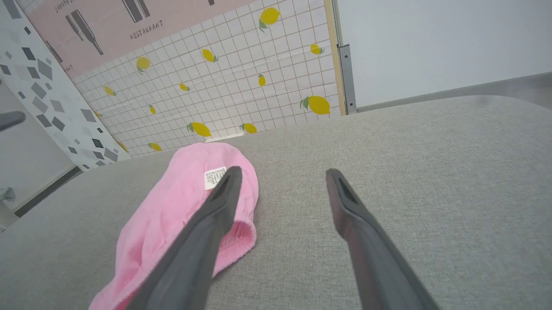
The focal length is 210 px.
From the viewpoint of this photo, the spot at column 188, row 116 is 960 mm away.
Relative to the camera, the spot at column 266, row 193 sits at a depth of 253 mm.
The z-distance from the camera to the spot at column 483, row 222 is 162 mm.
The spot at column 405, row 14 is at a depth of 738 mm.
As the crow flies, the spot at column 266, row 193 to the spot at column 405, row 14 is 868 mm.
The range from the camera to the spot at column 503, row 248 is 144 mm.
